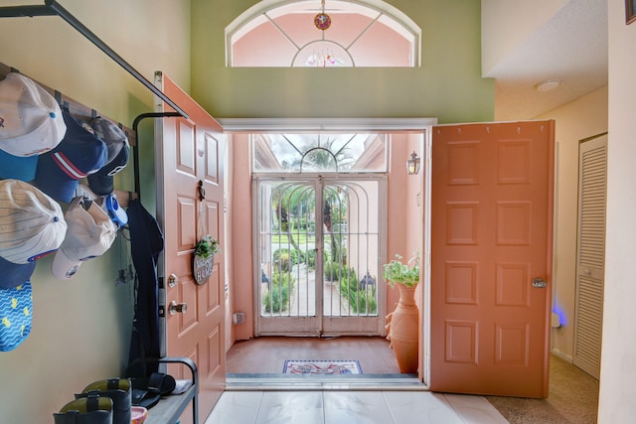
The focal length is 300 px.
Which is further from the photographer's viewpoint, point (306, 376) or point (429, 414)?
point (306, 376)

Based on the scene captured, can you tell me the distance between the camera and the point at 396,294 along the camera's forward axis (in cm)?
361

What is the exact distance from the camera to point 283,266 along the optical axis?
3.72 metres

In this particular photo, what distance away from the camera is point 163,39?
6.25 feet

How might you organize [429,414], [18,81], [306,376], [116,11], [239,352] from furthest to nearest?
[239,352]
[306,376]
[429,414]
[116,11]
[18,81]

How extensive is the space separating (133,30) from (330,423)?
103 inches

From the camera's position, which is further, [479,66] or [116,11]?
[479,66]

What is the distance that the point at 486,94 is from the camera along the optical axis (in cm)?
239

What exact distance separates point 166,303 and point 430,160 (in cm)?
202

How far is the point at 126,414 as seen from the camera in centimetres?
104

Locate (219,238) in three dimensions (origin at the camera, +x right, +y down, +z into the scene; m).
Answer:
(-0.74, 0.20, 2.26)

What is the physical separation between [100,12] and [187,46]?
1033mm

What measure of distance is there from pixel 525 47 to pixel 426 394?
2.55m

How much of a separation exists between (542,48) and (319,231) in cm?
261

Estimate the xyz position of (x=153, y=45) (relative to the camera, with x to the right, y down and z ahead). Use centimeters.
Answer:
(-97, -99, 178)

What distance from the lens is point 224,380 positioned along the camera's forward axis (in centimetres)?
236

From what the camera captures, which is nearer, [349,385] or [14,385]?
[14,385]

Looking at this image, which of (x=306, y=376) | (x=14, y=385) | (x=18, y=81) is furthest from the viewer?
(x=306, y=376)

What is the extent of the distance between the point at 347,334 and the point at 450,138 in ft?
8.28

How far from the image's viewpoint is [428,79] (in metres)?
2.38

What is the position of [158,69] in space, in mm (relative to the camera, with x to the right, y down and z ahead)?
(-975, -875, 1841)

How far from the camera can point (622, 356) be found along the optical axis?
1200 mm

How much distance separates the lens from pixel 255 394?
2332mm
